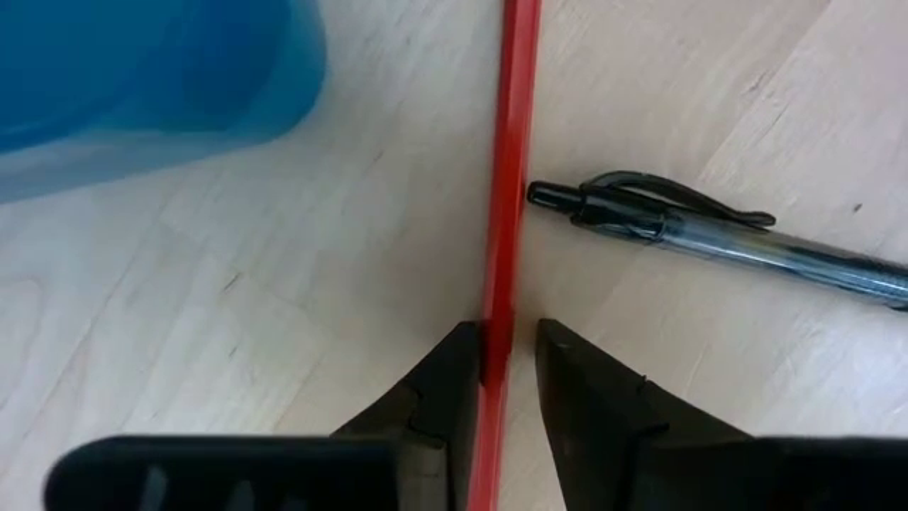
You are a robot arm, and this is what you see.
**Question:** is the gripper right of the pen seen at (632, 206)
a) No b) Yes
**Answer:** a) No

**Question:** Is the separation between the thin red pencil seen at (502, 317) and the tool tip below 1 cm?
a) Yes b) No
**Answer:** b) No

